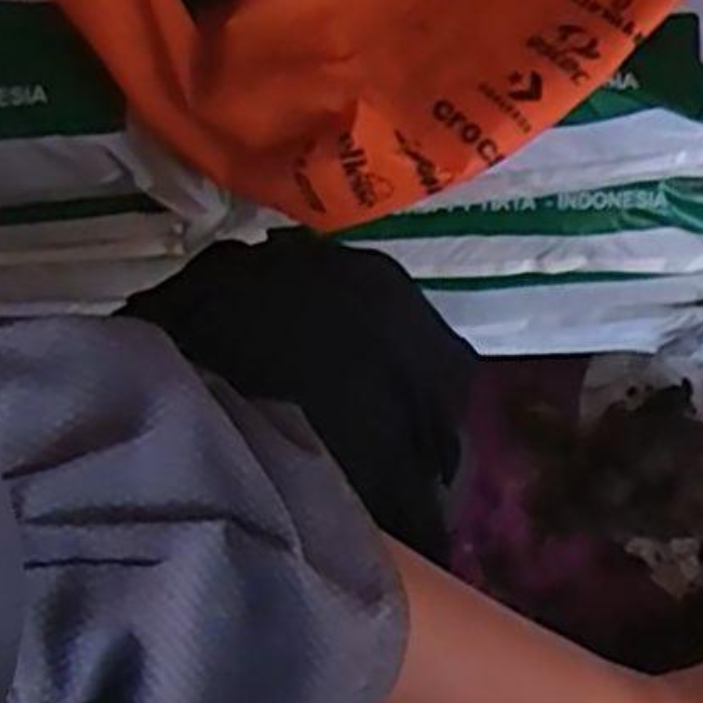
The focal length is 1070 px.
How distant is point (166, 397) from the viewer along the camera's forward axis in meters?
0.313

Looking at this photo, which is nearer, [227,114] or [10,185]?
[227,114]

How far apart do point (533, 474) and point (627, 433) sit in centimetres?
8.1

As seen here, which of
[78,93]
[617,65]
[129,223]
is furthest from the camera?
[129,223]

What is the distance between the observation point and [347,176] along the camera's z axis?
508 mm

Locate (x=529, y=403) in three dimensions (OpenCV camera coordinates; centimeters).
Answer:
(13.1, 3.7, 77.9)

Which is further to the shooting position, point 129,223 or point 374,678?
point 129,223

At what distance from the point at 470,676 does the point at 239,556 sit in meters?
0.077

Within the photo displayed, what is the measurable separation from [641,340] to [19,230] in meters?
0.427

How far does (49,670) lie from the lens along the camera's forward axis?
0.307 metres

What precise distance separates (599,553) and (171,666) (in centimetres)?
51.7

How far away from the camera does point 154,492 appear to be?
30.7 cm

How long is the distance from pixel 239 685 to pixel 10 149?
361 millimetres

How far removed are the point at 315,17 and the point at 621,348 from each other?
1.201 feet

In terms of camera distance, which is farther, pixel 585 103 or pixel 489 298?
pixel 489 298

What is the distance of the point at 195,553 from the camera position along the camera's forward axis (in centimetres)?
30.4

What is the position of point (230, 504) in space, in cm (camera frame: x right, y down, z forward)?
(-3.3, 4.2, 30.8)

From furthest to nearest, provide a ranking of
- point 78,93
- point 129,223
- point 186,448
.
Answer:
point 129,223 → point 78,93 → point 186,448

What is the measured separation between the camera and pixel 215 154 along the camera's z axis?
52.8 cm

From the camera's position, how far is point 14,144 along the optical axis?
0.573 m

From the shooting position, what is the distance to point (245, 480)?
12.12 inches

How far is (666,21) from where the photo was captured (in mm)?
520

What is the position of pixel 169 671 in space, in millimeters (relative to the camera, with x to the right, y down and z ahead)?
(-49, 88, 308)
